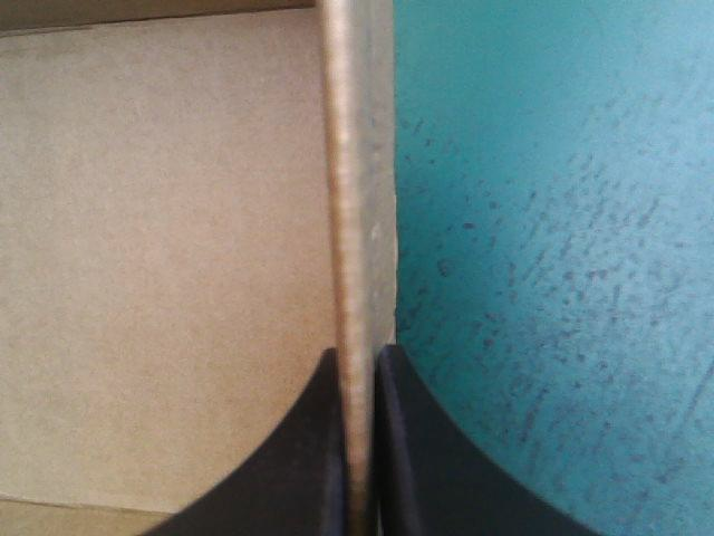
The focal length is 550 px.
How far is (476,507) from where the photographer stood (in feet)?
0.21

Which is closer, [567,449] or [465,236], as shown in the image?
[567,449]

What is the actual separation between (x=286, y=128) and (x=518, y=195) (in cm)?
14.6

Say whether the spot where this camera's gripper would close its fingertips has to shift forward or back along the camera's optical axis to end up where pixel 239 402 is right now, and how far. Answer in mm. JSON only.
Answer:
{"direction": "forward", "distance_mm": 62}

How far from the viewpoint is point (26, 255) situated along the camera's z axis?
185mm

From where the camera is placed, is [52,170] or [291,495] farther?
[52,170]

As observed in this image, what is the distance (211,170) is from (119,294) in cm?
5.3

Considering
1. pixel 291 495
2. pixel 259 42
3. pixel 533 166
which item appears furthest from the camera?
pixel 533 166

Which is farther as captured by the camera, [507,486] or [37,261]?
[37,261]

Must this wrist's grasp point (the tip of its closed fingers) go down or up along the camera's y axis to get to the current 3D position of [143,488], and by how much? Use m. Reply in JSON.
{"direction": "down", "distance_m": 0.054}

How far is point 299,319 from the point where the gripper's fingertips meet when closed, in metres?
0.06

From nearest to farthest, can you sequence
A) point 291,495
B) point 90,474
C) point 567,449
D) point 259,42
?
point 291,495 → point 259,42 → point 90,474 → point 567,449

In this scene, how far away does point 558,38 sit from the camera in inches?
11.38

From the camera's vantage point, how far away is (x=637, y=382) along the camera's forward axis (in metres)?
0.23

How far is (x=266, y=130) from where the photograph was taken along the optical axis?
0.17 m

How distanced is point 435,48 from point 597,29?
0.270 ft

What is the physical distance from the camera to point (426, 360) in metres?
0.27

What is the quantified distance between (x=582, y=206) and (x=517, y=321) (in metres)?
0.06

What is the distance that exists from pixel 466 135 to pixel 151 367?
0.19 m

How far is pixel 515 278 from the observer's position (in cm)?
26.3

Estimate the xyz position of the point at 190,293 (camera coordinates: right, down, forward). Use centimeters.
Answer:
(-5.4, 1.7, 18.0)

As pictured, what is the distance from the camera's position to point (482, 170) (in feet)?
0.92

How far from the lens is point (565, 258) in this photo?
25.7 centimetres

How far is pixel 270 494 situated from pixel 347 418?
0.081 ft

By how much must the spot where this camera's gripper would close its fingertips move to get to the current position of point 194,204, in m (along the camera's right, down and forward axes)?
(-0.052, -0.044, 0.052)

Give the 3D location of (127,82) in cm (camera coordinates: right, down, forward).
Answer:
(-7.0, -4.9, 17.0)

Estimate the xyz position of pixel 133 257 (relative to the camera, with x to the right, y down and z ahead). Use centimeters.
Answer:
(-7.2, 0.5, 18.0)
